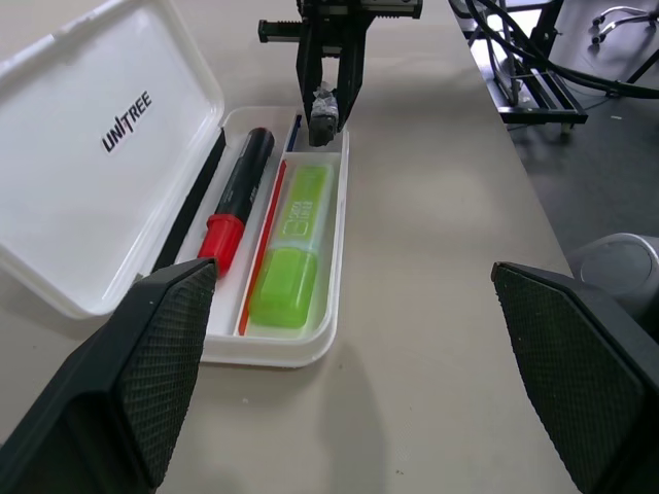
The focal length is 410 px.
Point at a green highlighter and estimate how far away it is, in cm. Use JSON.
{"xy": [282, 293], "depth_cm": 16.9}
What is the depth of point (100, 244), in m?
0.168
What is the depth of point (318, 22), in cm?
24.8
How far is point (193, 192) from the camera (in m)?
0.225
